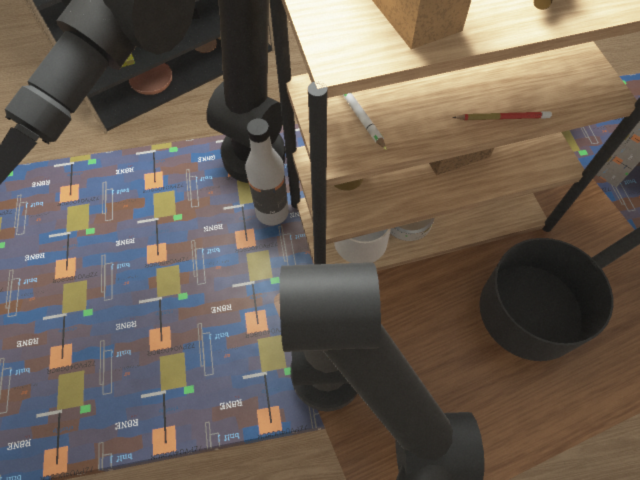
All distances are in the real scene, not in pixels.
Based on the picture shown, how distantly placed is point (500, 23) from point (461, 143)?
0.492 ft

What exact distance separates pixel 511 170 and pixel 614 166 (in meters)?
0.28

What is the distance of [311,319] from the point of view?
462mm

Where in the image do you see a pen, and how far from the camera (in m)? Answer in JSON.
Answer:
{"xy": [365, 119], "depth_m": 0.618}

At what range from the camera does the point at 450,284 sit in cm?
86.2

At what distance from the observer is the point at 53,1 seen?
1471 millimetres

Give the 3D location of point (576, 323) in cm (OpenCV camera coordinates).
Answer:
(41.1, 13.4, 82.5)

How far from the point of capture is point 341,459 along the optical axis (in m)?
0.74

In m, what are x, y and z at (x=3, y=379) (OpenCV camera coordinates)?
(-0.488, 0.215, 0.794)

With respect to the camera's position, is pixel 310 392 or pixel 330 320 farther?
pixel 310 392

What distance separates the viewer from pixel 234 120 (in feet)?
2.76

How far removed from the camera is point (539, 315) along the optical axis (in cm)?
83.2

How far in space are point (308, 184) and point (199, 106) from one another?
4.501 feet

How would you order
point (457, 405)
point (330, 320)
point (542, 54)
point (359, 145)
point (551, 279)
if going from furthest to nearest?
point (551, 279), point (457, 405), point (542, 54), point (359, 145), point (330, 320)

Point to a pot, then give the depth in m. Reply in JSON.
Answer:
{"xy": [550, 296], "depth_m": 0.847}

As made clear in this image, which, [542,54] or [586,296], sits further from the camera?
[586,296]

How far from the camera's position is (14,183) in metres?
0.96

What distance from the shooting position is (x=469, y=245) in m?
0.89

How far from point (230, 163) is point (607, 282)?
0.65m
